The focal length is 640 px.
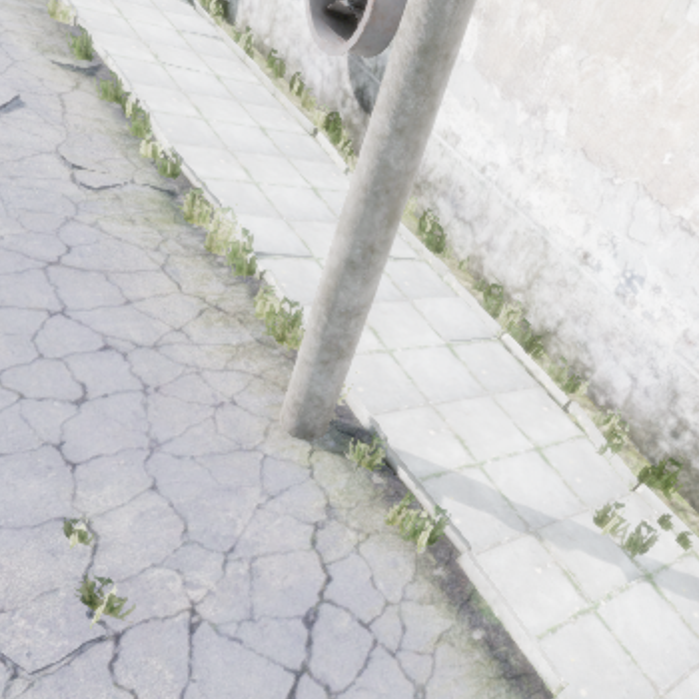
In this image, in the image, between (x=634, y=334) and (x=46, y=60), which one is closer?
(x=634, y=334)

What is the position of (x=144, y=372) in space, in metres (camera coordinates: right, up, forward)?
(-1.93, -0.30, 6.69)

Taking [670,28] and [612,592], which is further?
[670,28]

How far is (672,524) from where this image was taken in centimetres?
688

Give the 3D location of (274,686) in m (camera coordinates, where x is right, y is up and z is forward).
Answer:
(-0.54, -2.44, 4.40)

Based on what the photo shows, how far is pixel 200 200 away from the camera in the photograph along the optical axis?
9321mm

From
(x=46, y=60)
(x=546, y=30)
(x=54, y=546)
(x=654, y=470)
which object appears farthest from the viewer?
(x=46, y=60)

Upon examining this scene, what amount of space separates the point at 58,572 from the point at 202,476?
1.40 meters

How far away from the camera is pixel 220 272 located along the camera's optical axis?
8.50 metres

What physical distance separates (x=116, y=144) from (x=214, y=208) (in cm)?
182

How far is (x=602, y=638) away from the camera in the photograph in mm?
5447

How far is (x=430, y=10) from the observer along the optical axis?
174 inches

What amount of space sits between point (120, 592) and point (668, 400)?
21.7 feet

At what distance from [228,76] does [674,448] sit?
11.0 metres

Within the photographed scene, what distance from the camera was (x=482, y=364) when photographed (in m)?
8.67

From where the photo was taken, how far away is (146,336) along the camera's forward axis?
7128mm

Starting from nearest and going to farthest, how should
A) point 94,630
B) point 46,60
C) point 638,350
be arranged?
point 94,630 < point 638,350 < point 46,60

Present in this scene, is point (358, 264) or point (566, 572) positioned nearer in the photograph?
point (358, 264)

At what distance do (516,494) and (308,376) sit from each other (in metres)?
2.65

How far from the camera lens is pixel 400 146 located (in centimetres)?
489

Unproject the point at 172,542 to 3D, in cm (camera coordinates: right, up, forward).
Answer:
(-138, -157, 519)

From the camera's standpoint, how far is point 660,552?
6636mm

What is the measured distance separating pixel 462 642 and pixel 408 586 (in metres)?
0.68
